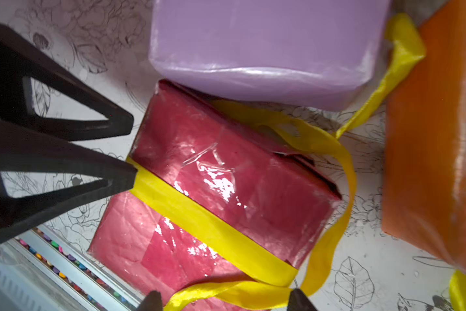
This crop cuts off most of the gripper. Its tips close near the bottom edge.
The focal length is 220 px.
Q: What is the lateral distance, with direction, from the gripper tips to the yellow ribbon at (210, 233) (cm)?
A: That's 1.0 centimeters to the left.
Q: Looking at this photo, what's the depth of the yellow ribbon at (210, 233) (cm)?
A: 14.3 centimeters from the camera.
